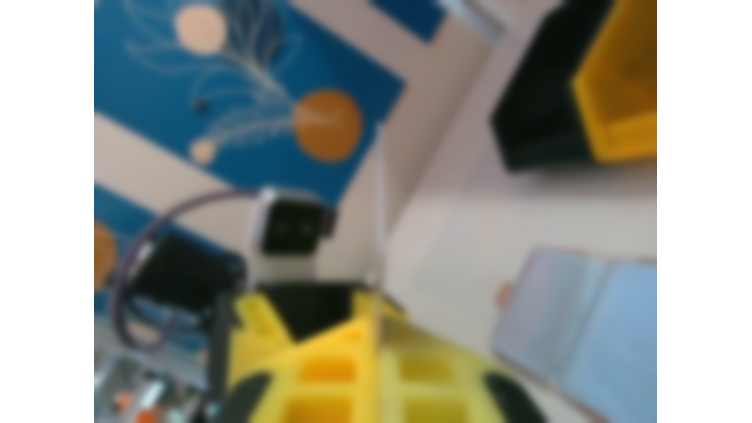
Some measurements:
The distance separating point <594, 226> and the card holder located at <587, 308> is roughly 2.8 inches.
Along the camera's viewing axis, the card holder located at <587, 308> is 9.6 inches out.
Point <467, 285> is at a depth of 15.6 inches.
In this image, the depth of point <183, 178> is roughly 28.1 inches.
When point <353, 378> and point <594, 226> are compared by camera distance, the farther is point <594, 226>.
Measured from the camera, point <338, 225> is 31.1 inches away.
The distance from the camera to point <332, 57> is 30.5 inches.
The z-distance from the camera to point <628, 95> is 10.3 inches.
